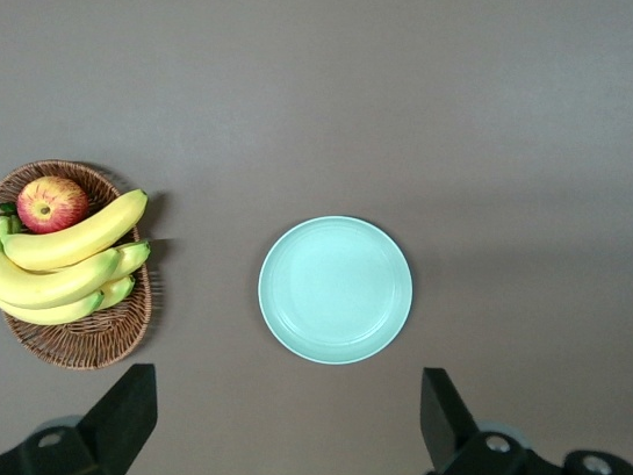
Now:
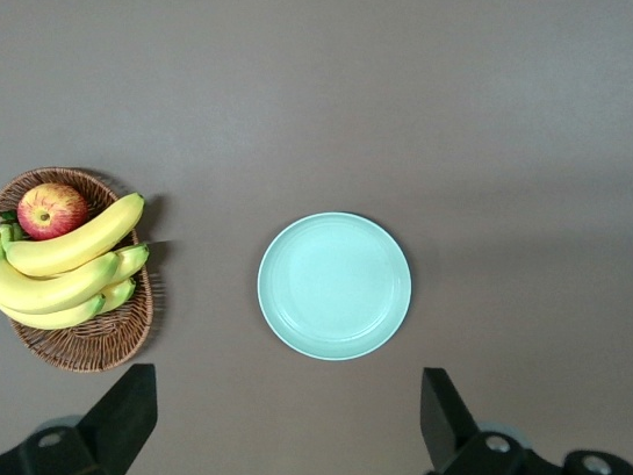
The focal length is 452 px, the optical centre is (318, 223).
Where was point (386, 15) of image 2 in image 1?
[396, 22]
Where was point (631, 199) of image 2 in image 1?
[630, 212]
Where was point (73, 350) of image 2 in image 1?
[67, 346]
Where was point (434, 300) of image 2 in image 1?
[434, 306]
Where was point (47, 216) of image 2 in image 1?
[47, 210]
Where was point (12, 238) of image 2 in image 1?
[10, 231]
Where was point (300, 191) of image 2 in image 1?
[304, 193]
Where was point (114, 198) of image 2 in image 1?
[116, 193]
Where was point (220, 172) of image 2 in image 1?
[224, 171]
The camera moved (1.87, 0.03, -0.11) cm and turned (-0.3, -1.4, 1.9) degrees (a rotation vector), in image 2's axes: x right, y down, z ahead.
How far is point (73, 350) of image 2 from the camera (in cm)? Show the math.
Match in image 1: (67, 346)
Lens distortion: small
Without the rotation = (67, 346) rotated by (0.3, 1.4, -1.9) degrees = (86, 350)
Shift in x = 86 − 73 = 13 px
Pixels from centre = 86 − 318 = -232 px
Depth = (focal length × move right − pixels from centre × move ahead) ÷ shift = (452 × 1.87 − (-232) × (-0.11)) ÷ 13 = (845.24 − 25.52) ÷ 13 = 819.72 ÷ 13 = 63.1 cm
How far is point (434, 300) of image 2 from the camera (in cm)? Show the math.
Match in image 1: (434, 306)
Lens distortion: small
Without the rotation = (434, 306) rotated by (0.3, 1.4, -1.9) degrees = (448, 300)
Shift in x = 448 − 434 = 14 px
Pixels from centre = 448 − 318 = 130 px
Depth = (focal length × move right − pixels from centre × move ahead) ÷ shift = (452 × 1.87 − 130 × (-0.11)) ÷ 14 = (845.24 − (-14.3)) ÷ 14 = 859.54 ÷ 14 = 61.4 cm
